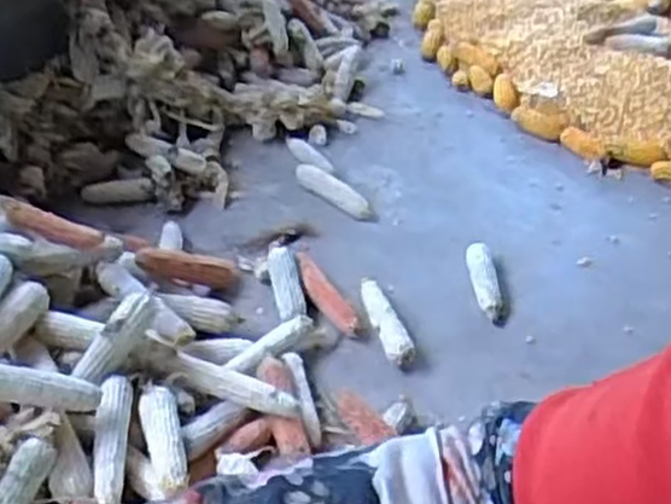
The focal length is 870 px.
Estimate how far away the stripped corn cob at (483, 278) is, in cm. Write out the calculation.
Edges: (475, 242), (497, 324)
True size ≈ 13.9 cm
Apparent size = √((497 - 475)² + (324 - 242)²) = 85 px
Distance = focal length · true size / apparent size = 870 · 13.9 / 85 = 142.3 cm
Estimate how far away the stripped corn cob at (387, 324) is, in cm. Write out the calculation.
Edges: (364, 279), (408, 366)
True size ≈ 14.8 cm
Apparent size = √((408 - 364)² + (366 - 279)²) = 97 px
Distance = focal length · true size / apparent size = 870 · 14.8 / 97 = 132.7 cm
